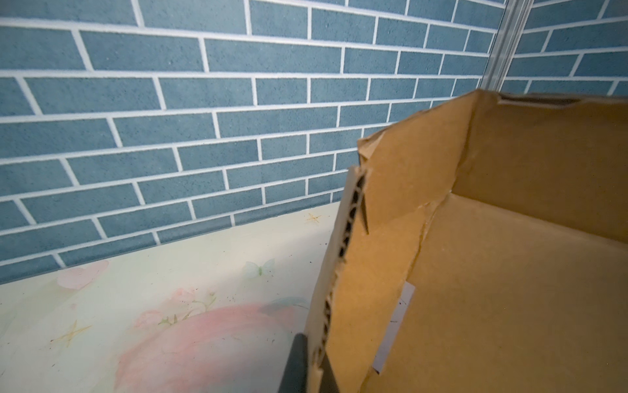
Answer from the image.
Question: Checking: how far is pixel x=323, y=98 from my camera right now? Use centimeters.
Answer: About 39.0 centimeters

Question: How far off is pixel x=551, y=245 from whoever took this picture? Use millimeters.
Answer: About 95 millimeters

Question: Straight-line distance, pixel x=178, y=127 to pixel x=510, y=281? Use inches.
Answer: About 15.0 inches

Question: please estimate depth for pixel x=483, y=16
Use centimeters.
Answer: About 46.8 centimeters

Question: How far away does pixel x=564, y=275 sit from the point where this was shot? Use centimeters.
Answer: About 9.2 centimeters

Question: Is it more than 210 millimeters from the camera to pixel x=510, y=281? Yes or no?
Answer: No

